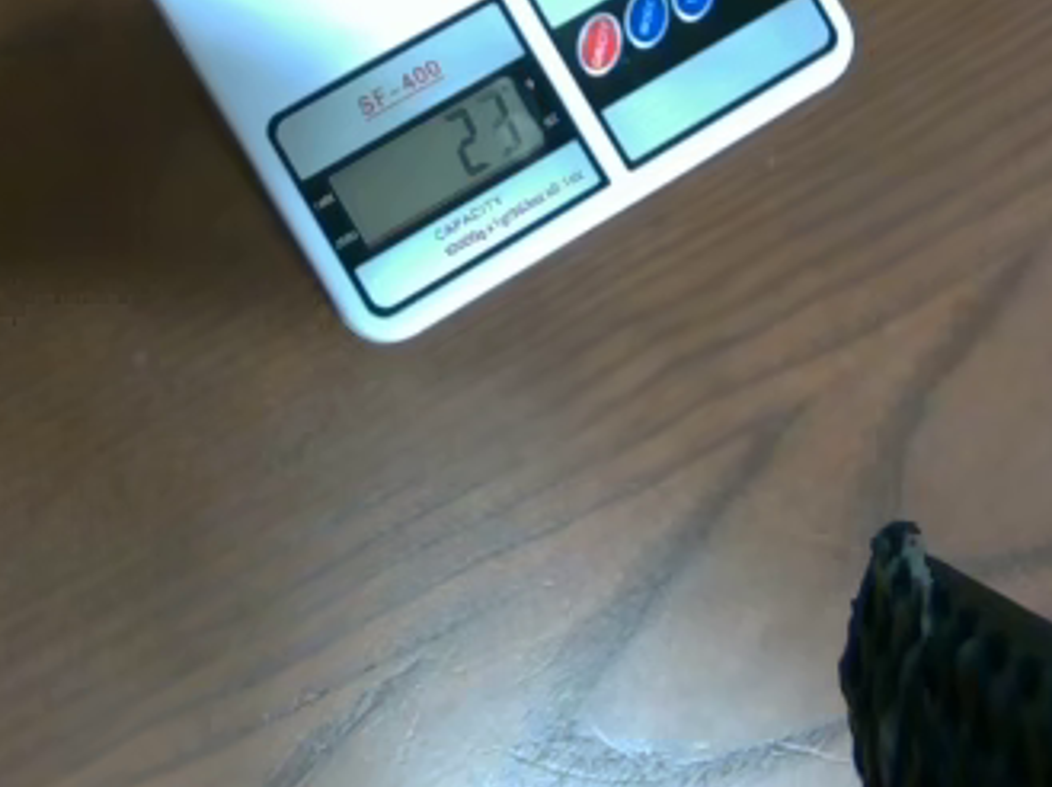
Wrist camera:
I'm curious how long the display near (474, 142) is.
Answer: Roughly 5.1 cm.
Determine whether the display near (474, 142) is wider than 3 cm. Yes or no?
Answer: No.
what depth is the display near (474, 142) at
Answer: 25.4 cm, roughly.
